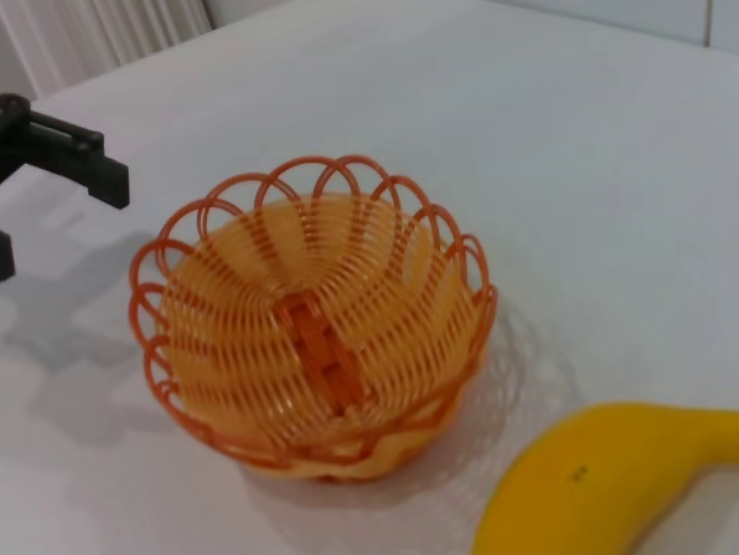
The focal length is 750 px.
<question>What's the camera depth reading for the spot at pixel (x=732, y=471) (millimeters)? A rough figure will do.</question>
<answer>212 mm</answer>
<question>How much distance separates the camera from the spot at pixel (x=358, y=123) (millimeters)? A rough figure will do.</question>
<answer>461 mm</answer>
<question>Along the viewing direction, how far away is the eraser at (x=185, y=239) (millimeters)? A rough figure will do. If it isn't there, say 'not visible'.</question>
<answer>not visible</answer>
